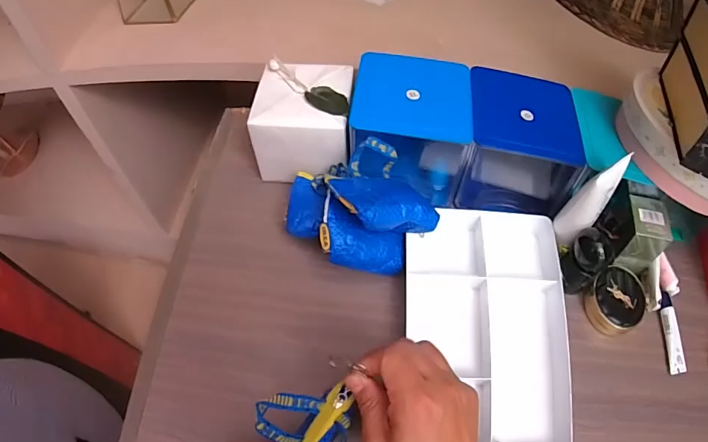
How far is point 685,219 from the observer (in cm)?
48.9

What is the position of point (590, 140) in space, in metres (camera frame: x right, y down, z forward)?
(0.248, -0.090, 0.429)

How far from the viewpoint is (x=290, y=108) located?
1.508 feet

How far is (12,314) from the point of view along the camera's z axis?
20.58 inches

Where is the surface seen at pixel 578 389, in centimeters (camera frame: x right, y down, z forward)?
(24.3, 16.5, 41.7)

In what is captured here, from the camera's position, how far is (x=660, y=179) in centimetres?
40.4

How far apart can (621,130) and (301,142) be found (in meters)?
0.35

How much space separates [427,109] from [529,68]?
0.753 feet

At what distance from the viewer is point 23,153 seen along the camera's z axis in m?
1.18

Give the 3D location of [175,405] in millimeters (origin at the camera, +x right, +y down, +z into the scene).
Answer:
(-173, 180, 398)

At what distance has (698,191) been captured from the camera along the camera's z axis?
0.37 m

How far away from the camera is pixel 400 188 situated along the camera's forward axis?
0.43 meters

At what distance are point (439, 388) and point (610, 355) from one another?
275 mm

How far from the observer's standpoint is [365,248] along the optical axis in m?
0.43

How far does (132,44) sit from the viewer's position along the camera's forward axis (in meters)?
0.62

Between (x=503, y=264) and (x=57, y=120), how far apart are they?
1.43 m
